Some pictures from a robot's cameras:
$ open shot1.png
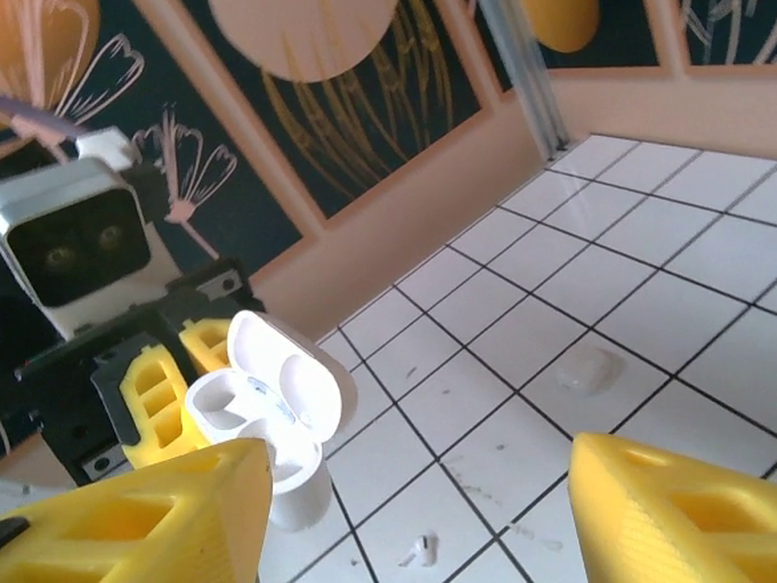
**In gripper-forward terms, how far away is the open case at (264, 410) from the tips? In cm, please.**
About 5.7 cm.

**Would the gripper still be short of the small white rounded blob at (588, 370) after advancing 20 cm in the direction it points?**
Yes.

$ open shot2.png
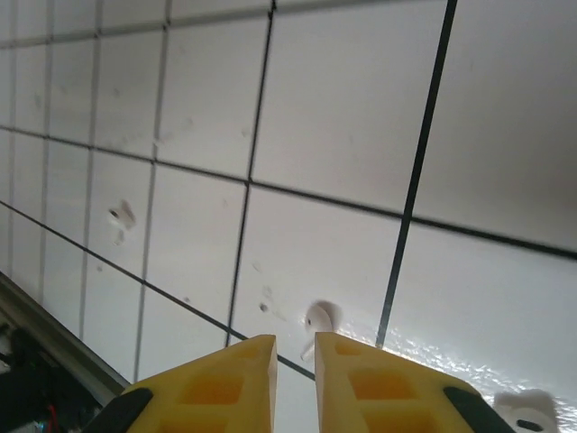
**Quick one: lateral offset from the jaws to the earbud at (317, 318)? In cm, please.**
Right by 1.4 cm.

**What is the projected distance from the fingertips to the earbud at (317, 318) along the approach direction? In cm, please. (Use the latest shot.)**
About 8.4 cm.

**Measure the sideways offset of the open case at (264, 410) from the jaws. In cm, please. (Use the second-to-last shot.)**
Left by 4.7 cm.

